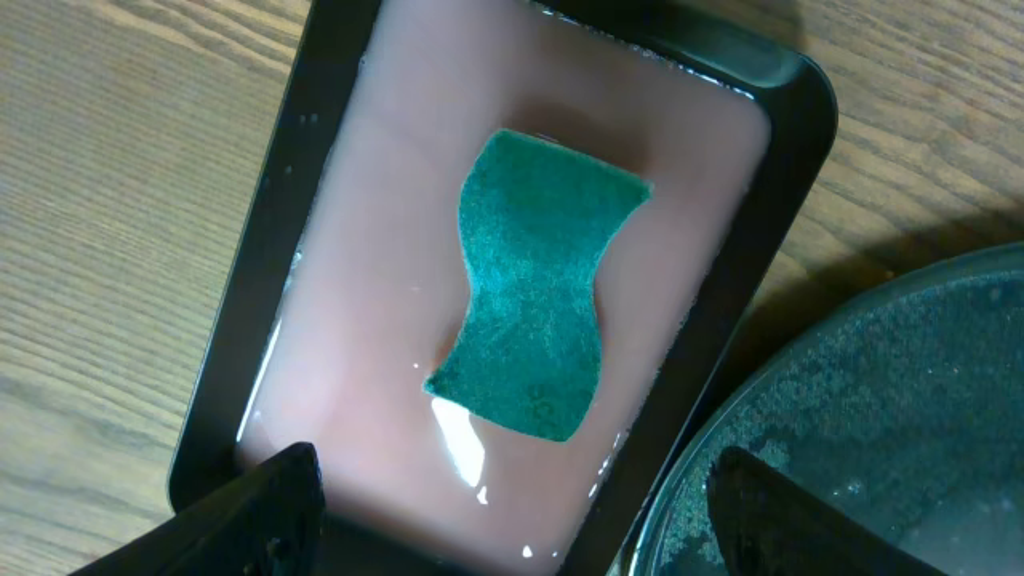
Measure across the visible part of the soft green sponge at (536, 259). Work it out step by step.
Physical span ≈ 11.3 cm
Edge pixels: (492, 421), (567, 150)
Span in pixels = √((567 − 492)² + (421 − 150)²) = 281 px
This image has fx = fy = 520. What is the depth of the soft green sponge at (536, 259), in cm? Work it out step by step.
Depth = focal length × physical span ÷ span in pixels = 520 × 11.3 ÷ 281 = 20.9 cm
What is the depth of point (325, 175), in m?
0.230
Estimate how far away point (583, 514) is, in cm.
25.4
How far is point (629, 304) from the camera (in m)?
0.233
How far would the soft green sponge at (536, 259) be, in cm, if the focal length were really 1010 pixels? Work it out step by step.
Depth = focal length × physical span ÷ span in pixels = 1010 × 11.3 ÷ 281 = 40.6 cm
